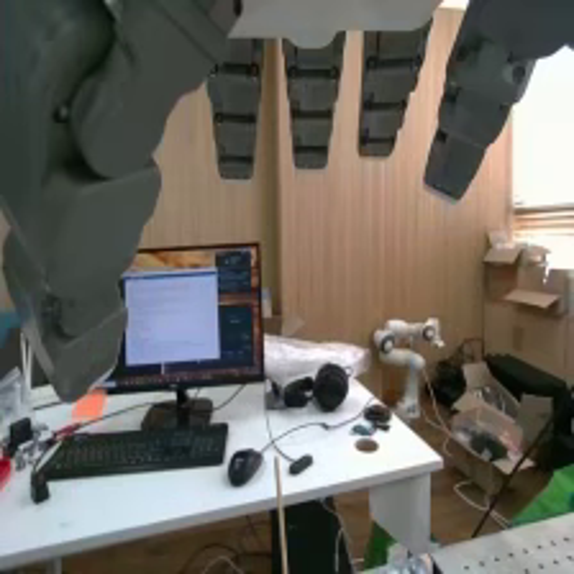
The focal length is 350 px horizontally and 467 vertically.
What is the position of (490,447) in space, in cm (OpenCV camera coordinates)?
(109.6, 66.7, 190.8)

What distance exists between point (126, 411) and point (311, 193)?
1779mm

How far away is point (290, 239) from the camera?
2.510m

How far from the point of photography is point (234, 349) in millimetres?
1042

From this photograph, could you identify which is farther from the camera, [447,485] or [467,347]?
[467,347]

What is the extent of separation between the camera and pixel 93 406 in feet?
3.191

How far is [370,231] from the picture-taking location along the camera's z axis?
270.0 centimetres

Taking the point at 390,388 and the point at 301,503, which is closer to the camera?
the point at 301,503

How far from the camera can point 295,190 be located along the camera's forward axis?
251.2cm

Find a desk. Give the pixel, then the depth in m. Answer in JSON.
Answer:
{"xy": [167, 503], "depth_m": 0.723}

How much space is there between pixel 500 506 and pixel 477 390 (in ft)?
2.221

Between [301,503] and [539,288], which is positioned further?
[539,288]

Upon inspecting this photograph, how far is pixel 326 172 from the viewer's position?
257.7 centimetres

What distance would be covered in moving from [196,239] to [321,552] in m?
1.965

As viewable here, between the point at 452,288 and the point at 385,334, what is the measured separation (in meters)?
0.811

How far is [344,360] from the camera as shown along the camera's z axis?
120.5 cm

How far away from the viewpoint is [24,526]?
0.678 m

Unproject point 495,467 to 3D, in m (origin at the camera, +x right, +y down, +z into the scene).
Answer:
(1.094, 0.731, 1.856)
